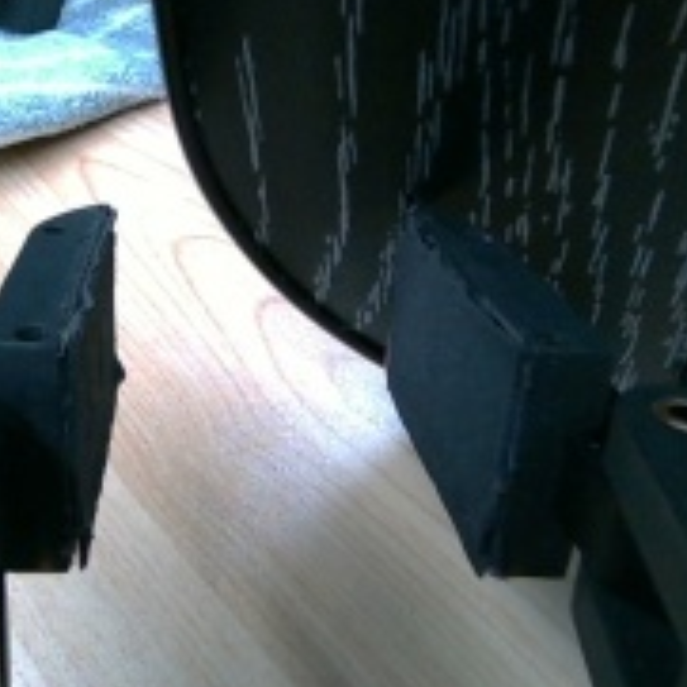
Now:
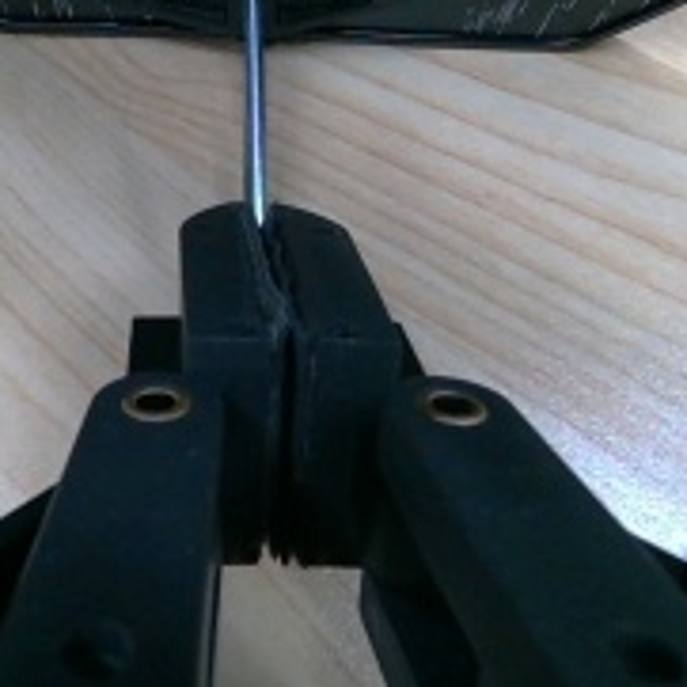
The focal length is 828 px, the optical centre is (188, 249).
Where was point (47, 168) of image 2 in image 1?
hidden
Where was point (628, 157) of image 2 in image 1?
out of view
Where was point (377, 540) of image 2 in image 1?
on the gripper
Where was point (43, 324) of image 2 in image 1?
out of view
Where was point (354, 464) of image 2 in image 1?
on the gripper
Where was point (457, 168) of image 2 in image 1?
out of view
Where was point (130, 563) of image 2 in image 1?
on the gripper
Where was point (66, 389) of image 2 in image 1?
out of view
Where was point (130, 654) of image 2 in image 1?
on the gripper
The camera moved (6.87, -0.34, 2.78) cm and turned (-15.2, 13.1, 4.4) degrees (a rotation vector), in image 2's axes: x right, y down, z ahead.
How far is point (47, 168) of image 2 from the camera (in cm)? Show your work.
In image 1: hidden, so can't triangulate
Estimated depth ≈ 12.9 cm
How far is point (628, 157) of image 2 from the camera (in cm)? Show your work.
In image 1: out of view, so can't triangulate
Estimated depth ≈ 12.6 cm
